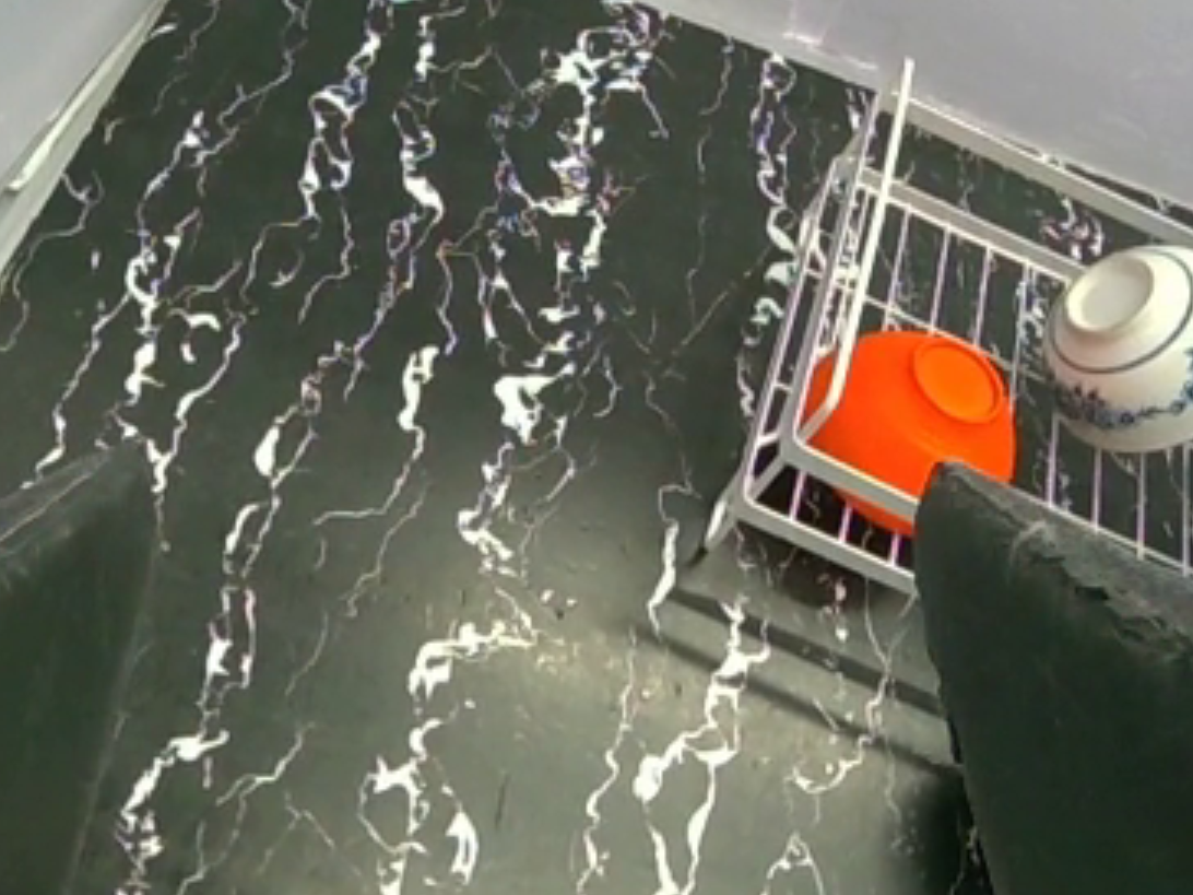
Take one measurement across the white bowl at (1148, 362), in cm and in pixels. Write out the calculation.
Real size ≈ 10.0 cm
Edge pixels: (1140, 247), (1169, 445)
Size in pixels = √((1169 - 1140)² + (445 - 247)²) = 200 px
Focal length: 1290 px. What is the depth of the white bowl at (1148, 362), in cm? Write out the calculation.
Depth = focal length · real size / size in pixels = 1290 · 10.0 / 200 = 64.5 cm
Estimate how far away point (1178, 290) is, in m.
0.622
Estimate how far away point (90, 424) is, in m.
0.578
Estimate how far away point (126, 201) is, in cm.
65.5
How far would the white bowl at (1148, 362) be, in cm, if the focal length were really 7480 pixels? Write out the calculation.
Depth = focal length · real size / size in pixels = 7480 · 10.0 / 200 = 374.0 cm
